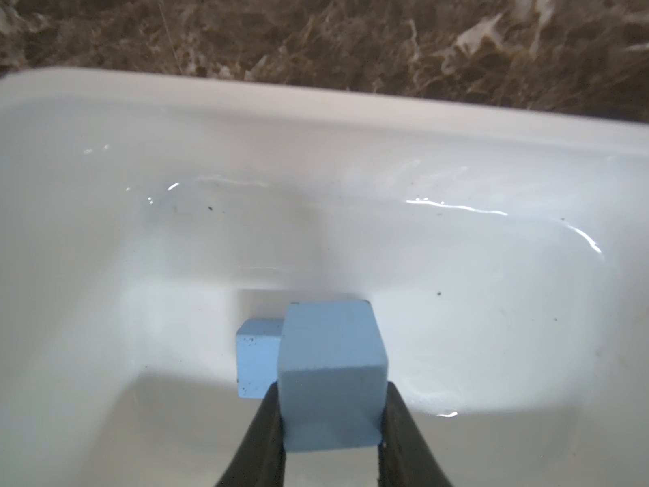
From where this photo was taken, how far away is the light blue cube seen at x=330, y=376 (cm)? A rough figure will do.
7 centimetres
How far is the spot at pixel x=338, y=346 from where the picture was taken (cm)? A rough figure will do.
8 centimetres
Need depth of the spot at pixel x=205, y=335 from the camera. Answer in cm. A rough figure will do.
14 centimetres
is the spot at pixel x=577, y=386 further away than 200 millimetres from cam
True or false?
False
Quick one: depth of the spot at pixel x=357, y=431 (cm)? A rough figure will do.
8 centimetres
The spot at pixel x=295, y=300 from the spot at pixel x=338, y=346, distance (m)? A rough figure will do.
0.06 metres
